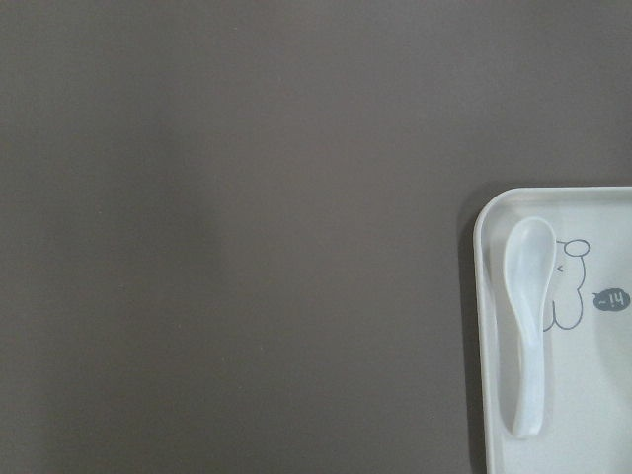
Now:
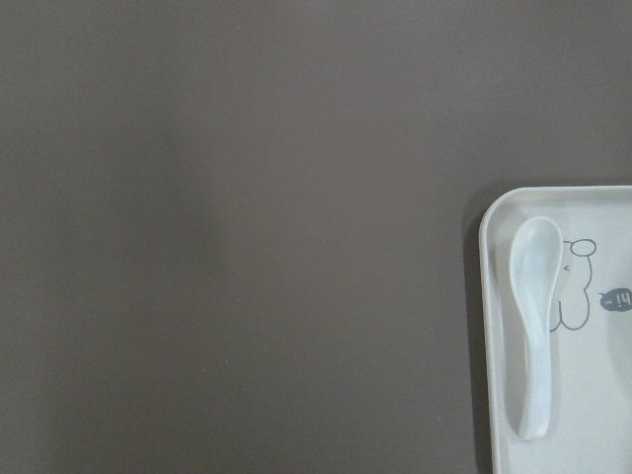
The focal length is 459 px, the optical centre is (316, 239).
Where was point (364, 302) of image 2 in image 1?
[360, 301]
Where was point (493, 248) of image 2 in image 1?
[487, 248]
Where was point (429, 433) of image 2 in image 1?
[423, 431]
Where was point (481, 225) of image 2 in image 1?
[476, 225]
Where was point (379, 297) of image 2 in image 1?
[375, 296]
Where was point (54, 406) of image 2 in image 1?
[51, 403]
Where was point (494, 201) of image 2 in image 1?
[488, 202]
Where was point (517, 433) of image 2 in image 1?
[511, 431]
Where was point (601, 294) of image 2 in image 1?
[595, 294]
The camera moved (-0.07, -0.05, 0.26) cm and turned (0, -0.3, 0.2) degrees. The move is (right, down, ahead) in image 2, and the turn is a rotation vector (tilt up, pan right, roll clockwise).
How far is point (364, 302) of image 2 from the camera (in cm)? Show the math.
In image 1: (360, 301)
Lens distortion: small
With the camera's turn undone = (360, 301) rotated by (0, 0.3, -0.2) degrees = (363, 301)
Disparity in x = 363 - 364 = -1 px, too small to triangulate
Estimated depth ≈ 30.7 cm
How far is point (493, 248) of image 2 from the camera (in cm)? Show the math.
In image 1: (487, 248)
Lens distortion: small
With the camera's turn undone = (487, 248) rotated by (0, 0.3, -0.2) degrees = (490, 247)
Disparity in x = 490 - 493 = -3 px, too small to triangulate
Estimated depth ≈ 31.3 cm
